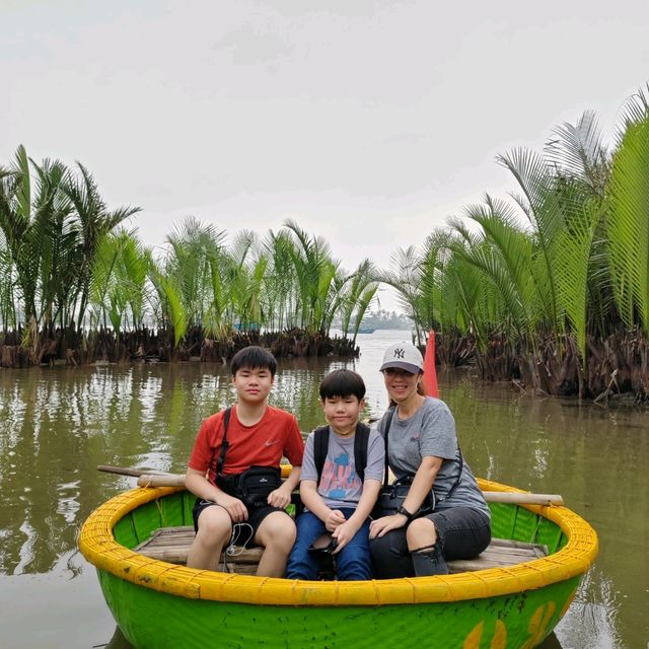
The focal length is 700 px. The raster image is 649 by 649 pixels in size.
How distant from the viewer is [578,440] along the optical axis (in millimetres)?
6992

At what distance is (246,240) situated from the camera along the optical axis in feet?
68.8

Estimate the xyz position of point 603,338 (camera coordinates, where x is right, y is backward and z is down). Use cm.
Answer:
(409, -1032, 20)

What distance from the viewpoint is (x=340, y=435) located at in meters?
2.92

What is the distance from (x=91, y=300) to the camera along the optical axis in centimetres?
1592

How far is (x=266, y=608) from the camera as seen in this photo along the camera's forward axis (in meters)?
2.15

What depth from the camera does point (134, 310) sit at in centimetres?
1825

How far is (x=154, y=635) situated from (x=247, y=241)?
18.9 meters

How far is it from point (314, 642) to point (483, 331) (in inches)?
539

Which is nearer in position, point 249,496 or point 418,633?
point 418,633

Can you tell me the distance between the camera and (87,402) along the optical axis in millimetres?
9242

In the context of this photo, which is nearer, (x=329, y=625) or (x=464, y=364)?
(x=329, y=625)

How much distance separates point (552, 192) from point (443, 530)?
796 centimetres

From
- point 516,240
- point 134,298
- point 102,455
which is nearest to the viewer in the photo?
point 102,455

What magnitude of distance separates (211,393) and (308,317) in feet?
35.6

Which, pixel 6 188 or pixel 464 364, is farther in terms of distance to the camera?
pixel 464 364

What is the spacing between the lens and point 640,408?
917 cm

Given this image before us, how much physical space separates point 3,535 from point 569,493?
363cm

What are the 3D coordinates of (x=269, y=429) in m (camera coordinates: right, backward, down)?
(-0.24, -3.12, 0.47)

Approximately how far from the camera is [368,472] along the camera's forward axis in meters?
2.83

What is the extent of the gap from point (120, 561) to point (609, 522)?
10.2 feet

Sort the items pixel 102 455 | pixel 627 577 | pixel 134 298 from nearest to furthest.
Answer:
1. pixel 627 577
2. pixel 102 455
3. pixel 134 298

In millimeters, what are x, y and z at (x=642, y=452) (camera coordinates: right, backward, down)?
(2908, -6441, 1174)
